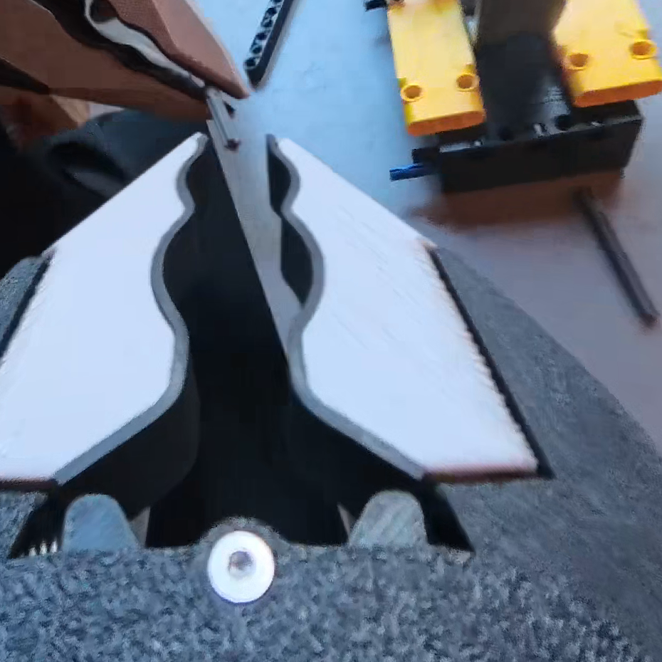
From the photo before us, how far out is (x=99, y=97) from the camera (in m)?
0.17

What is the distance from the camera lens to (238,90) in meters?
0.17

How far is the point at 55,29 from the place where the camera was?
0.524ft

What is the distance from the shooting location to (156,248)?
93 mm

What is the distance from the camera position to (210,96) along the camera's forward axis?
0.17 metres

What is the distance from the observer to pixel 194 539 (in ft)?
0.68

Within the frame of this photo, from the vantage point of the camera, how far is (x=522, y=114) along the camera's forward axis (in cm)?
17.6

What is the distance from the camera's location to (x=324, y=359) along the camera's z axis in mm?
80

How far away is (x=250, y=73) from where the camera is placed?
9.05 inches
